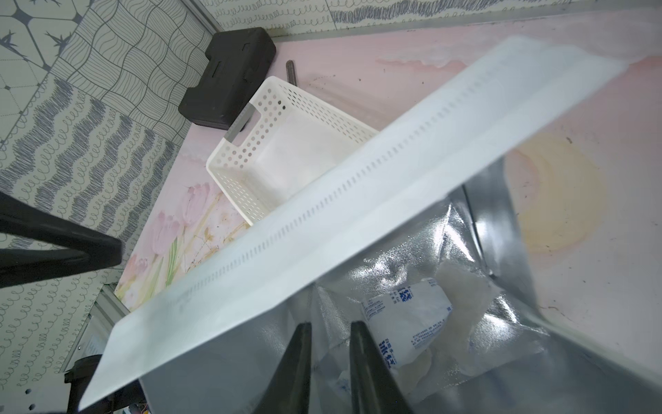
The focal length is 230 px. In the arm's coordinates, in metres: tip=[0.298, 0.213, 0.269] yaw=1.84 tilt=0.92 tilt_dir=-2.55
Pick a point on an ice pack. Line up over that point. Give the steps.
Ice pack: at (406, 323)
Where the gripper would land: (394, 315)
Gap right in the image ~ 0.013 m
Gap up in the image ~ -0.007 m
Image right, in the arm's axes = (cos(yaw), sin(yaw)) = (cos(1.84), sin(1.84)) = (-0.266, 0.964)
Image up, in the arm's axes = (-sin(yaw), cos(yaw)) = (-0.964, -0.266)
Move = gap right * image right + gap up * image up = 0.013 * (-0.266, 0.964) + (-0.007) * (-0.964, -0.266) = (0.003, 0.014) m
Goal = tip + move = (0.298, 0.213) + (0.003, 0.014) = (0.301, 0.227) m
Distance to move = sqrt(0.003**2 + 0.014**2) = 0.014 m
Lined up already (within 0.02 m)? 0.014 < 0.02, so yes
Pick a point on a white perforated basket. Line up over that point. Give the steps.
White perforated basket: at (286, 154)
Where the gripper would land: (394, 315)
Gap right in the image ~ -0.196 m
Gap up in the image ~ 0.276 m
Image right, in the arm's axes = (cos(yaw), sin(yaw)) = (cos(1.84), sin(1.84)) = (-0.266, 0.964)
Image up, in the arm's axes = (-sin(yaw), cos(yaw)) = (-0.964, -0.266)
Move = gap right * image right + gap up * image up = -0.196 * (-0.266, 0.964) + 0.276 * (-0.964, -0.266) = (-0.214, -0.262) m
Goal = tip + move = (0.298, 0.213) + (-0.214, -0.262) = (0.084, -0.049) m
Distance to move = sqrt((-0.214)**2 + (-0.262)**2) = 0.338 m
Lined up already (within 0.02 m)? 0.338 >= 0.02, so no
